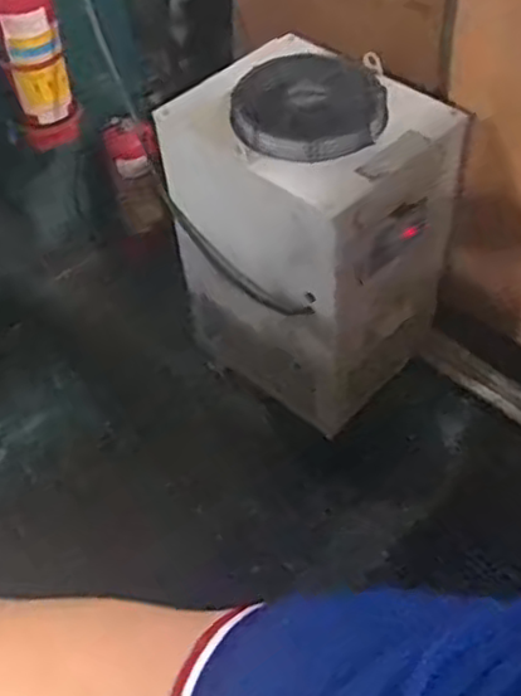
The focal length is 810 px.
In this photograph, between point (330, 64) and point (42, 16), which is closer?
point (330, 64)

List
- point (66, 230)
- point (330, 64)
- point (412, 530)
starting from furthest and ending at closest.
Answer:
point (66, 230) → point (412, 530) → point (330, 64)

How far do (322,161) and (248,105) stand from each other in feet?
0.53

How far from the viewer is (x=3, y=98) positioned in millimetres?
1777

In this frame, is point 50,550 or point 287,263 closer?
point 287,263

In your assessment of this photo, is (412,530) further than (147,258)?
No

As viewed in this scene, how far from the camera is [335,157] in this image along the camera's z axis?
1377 millimetres

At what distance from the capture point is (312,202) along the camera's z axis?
1.34 m

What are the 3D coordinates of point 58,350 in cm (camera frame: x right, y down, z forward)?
(-52.3, 0.6, 212.9)

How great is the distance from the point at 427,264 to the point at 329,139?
0.33 m

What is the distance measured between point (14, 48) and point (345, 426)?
1.02m

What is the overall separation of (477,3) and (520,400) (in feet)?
2.61

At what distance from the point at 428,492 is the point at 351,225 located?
58.6 cm

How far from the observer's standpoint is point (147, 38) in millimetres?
2216

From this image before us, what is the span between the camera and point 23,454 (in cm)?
184.8

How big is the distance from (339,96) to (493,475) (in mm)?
805

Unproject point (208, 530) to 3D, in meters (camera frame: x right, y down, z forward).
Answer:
(-0.108, 0.380, 1.693)

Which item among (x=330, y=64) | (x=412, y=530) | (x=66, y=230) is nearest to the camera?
(x=330, y=64)

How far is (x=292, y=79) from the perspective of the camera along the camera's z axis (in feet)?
4.56

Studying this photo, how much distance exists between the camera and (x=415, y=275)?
1.53 meters

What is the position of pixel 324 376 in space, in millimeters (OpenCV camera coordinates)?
(128, 58, 1606)

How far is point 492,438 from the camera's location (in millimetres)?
1656

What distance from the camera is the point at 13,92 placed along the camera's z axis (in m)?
1.70
